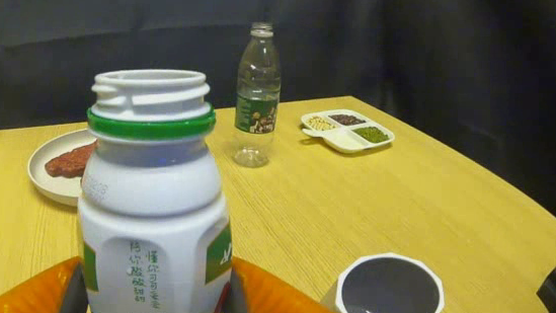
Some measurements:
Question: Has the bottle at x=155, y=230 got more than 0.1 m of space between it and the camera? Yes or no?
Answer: no

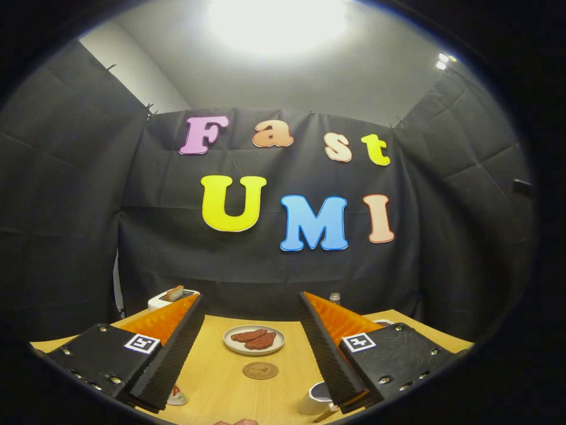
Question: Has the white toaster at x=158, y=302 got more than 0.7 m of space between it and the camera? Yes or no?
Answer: no

